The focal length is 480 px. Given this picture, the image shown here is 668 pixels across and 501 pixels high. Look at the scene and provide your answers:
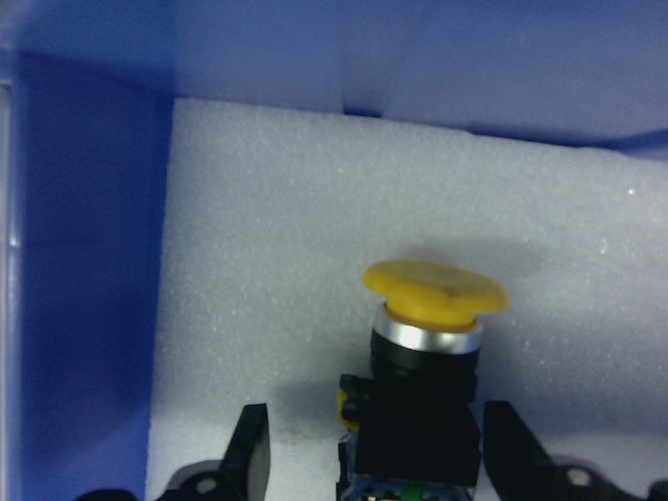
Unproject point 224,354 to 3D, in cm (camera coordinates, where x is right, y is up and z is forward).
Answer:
(-3.6, -3.3, 15.7)

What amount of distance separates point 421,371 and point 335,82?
0.073 metres

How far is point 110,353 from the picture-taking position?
0.143m

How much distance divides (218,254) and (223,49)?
0.073 meters

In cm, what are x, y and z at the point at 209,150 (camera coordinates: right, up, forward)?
(-3.9, 3.1, 14.9)

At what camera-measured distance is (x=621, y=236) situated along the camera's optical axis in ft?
0.470

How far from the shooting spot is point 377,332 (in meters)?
0.131

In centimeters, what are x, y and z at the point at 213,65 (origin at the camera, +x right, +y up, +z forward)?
(-2.7, 4.1, 10.6)

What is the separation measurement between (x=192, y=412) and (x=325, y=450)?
0.150ft

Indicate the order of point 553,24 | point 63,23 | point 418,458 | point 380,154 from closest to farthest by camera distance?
point 553,24 < point 63,23 < point 418,458 < point 380,154

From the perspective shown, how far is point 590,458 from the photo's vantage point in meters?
0.154

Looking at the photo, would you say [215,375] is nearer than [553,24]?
No

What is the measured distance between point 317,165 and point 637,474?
0.141m

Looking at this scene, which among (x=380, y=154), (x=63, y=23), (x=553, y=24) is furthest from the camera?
(x=380, y=154)

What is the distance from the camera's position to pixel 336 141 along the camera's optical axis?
5.64 inches

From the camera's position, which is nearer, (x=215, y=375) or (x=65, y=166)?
(x=65, y=166)

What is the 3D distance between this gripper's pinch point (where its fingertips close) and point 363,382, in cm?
3.5

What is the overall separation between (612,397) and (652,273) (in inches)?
1.59

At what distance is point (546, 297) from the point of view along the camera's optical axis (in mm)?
147

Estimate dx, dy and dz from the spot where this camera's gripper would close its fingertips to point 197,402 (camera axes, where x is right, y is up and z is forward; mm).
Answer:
(-58, 8, 0)

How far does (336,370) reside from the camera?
154 millimetres

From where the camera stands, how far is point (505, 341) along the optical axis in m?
0.150

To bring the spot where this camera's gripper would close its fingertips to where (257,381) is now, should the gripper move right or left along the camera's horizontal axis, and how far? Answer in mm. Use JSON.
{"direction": "left", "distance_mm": 38}

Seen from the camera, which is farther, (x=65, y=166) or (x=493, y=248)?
(x=493, y=248)

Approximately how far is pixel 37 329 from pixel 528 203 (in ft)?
0.449

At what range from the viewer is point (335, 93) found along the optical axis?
11.8 centimetres
